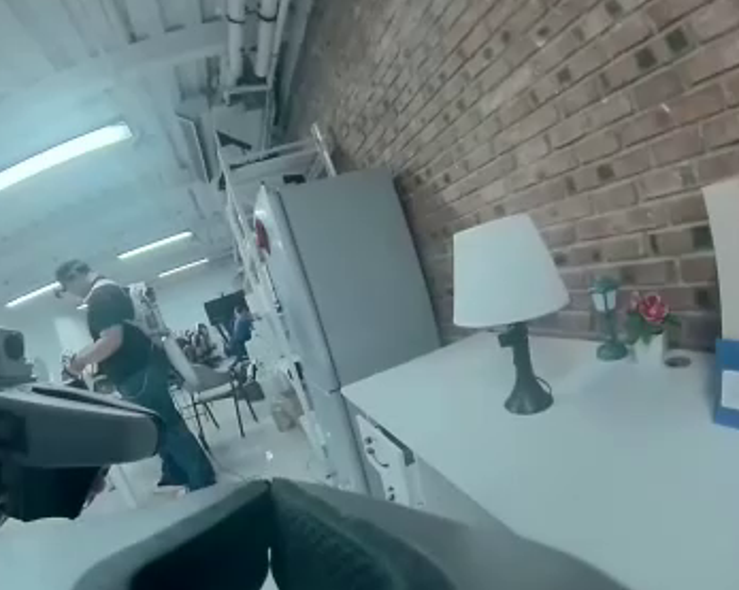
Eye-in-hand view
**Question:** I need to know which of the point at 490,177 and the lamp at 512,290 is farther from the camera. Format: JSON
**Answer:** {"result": "point at 490,177"}

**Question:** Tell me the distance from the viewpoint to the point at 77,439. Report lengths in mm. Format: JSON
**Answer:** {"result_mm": 99}

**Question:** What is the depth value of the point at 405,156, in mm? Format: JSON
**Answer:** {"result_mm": 1340}

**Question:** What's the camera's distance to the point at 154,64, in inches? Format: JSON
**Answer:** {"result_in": 55.7}

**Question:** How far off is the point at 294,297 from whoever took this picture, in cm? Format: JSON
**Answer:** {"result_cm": 128.6}

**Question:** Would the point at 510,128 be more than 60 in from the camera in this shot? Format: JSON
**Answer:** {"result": false}

